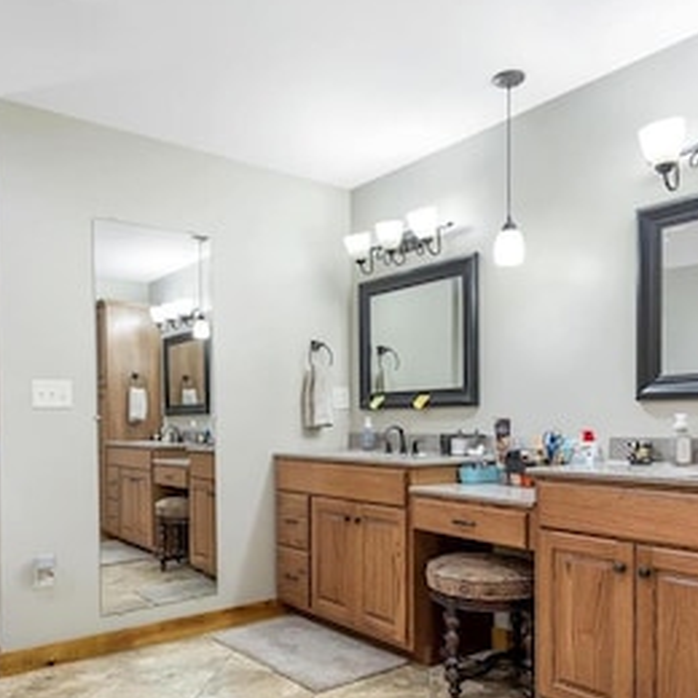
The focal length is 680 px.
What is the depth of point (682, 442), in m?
2.604
